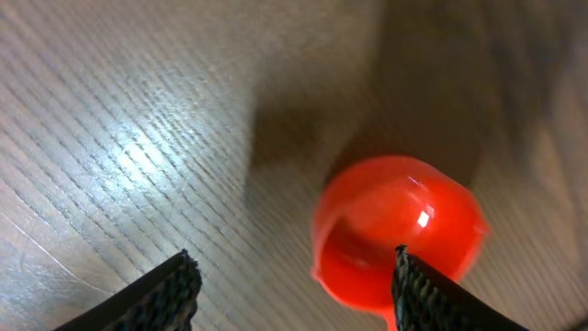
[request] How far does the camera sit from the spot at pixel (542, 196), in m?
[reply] 0.15m
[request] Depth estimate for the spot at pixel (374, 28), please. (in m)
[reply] 0.12m
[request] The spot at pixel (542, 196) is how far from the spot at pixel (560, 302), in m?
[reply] 0.07m
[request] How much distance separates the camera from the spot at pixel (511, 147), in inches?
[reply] 5in
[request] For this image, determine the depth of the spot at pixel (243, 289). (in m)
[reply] 0.15m
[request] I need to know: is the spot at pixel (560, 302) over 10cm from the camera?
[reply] yes
